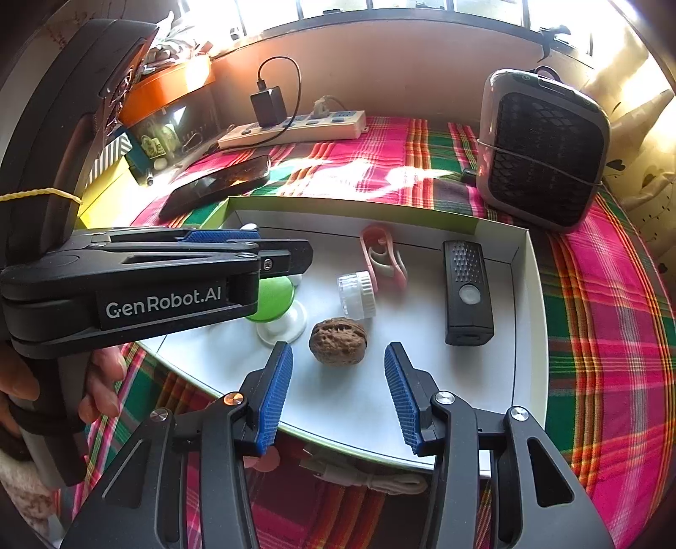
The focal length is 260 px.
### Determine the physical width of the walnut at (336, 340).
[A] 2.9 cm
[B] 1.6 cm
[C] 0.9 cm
[A] 2.9 cm

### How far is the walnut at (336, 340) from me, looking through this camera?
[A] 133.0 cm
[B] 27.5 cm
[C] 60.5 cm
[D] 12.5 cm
[D] 12.5 cm

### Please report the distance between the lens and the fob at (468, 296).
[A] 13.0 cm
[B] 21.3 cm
[A] 13.0 cm

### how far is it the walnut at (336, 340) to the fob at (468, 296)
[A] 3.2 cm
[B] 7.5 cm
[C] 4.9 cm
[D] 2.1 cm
[B] 7.5 cm

